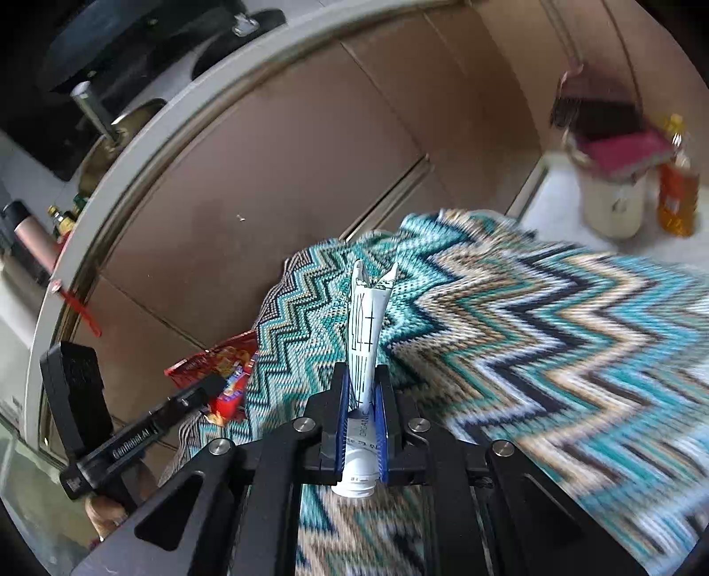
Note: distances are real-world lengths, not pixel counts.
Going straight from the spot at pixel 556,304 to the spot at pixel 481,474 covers 130 mm.
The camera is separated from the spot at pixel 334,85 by 366 mm.
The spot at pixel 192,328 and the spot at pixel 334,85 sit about 482 mm from each other.
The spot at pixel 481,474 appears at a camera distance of 60 mm.
